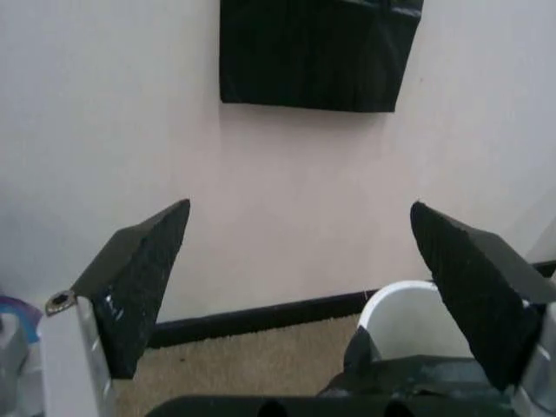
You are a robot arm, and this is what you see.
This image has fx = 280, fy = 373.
[INFO] range delta the spot at pixel <398, 248> minus the spot at pixel <428, 140>: 0.117 meters
[INFO] depth reading for the spot at pixel <461, 367>: 0.302 meters
[INFO] sensor-to-spot at pixel <474, 119> distance: 0.582 meters
